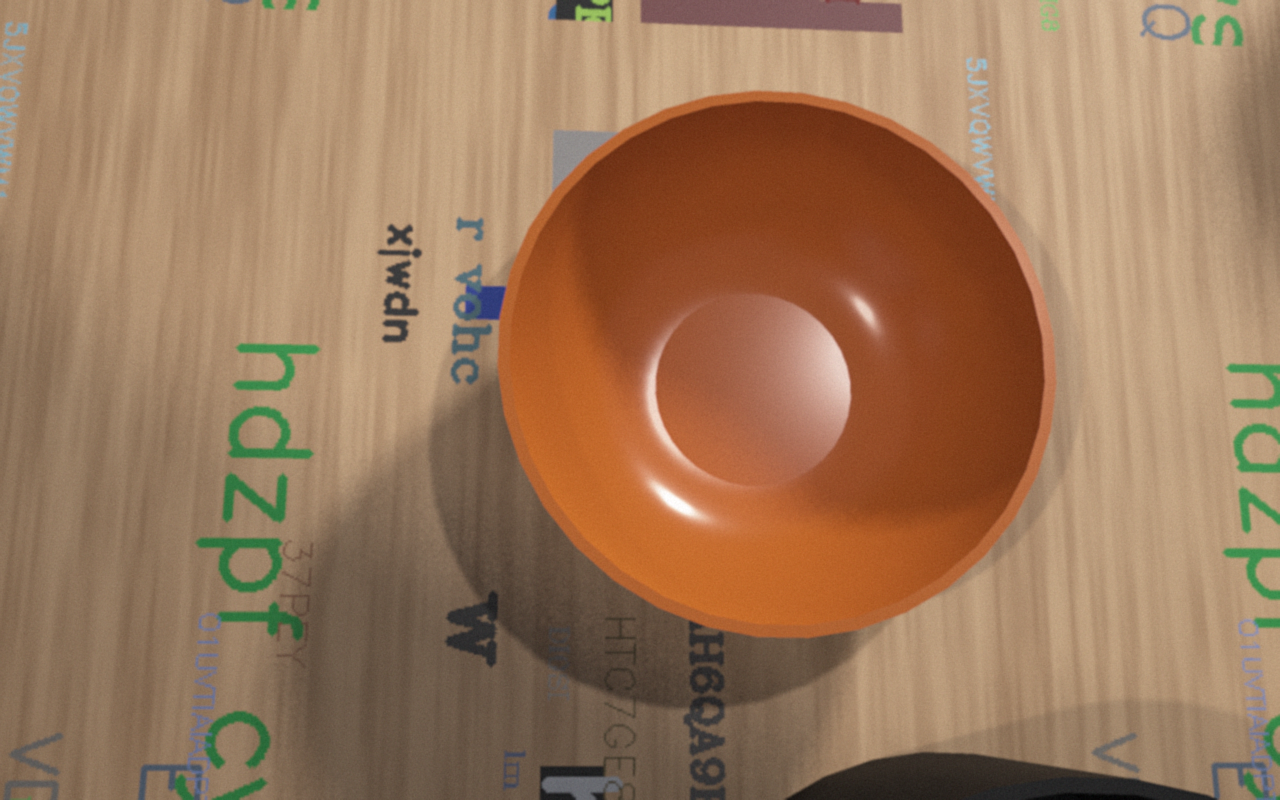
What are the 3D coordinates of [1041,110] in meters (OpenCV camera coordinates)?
(0.126, -0.091, 0.373)

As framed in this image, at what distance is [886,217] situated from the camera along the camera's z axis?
1.103 feet

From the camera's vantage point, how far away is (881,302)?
0.35 meters

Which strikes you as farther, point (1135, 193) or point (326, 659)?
point (1135, 193)

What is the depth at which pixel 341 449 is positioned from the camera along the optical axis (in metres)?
0.34

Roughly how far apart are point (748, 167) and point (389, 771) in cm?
19.3

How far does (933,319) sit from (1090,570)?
0.283ft

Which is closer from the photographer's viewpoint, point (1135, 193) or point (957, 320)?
point (957, 320)

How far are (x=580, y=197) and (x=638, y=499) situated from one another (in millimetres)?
83

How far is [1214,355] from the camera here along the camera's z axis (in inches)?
14.16

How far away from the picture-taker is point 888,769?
0.989ft

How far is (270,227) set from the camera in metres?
0.35

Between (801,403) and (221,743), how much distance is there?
0.605 feet

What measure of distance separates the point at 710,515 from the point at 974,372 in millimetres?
83

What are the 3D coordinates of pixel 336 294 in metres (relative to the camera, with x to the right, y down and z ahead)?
(-0.088, -0.031, 0.345)

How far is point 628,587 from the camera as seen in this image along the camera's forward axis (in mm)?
286

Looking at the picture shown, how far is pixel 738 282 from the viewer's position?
1.147 ft

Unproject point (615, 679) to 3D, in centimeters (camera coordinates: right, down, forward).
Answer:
(-0.7, 7.7, 32.8)

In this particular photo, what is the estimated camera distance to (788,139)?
1.075 ft

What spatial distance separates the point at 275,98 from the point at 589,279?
0.11 meters

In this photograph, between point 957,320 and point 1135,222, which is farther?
point 1135,222
